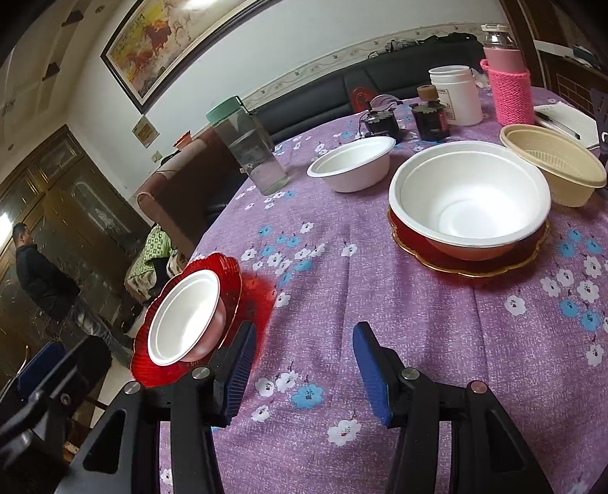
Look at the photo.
The gold-edged red plate at pixel (465, 267) has a depth from the camera of 6.0 inches.
From the viewpoint of this photo, pixel (158, 190) is 45.1 inches away.
Seen from the camera, pixel (478, 198) lies at a depth of 8.1 inches.
The segment joining pixel (352, 461) and the gold-edged red plate at pixel (465, 267) has a length of 6.4 inches.
Measured from the camera, pixel (207, 392) is 2.6 inches away.
Looking through the camera, pixel (352, 461) is about 4.4 inches away.
